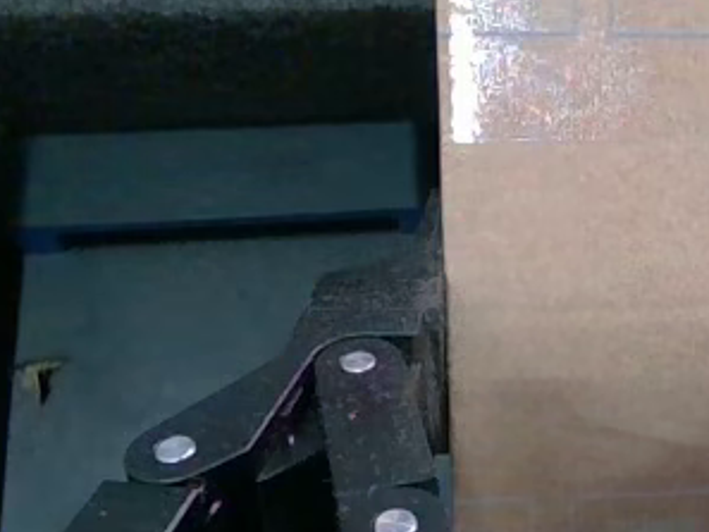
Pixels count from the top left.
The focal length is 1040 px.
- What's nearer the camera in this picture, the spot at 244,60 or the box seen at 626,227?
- the box seen at 626,227
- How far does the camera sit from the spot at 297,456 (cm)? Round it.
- 11 cm
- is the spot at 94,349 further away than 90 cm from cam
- no
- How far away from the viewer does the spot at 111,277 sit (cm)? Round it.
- 44 cm
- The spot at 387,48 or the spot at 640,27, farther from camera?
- the spot at 387,48
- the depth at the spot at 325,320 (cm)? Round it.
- 13 cm
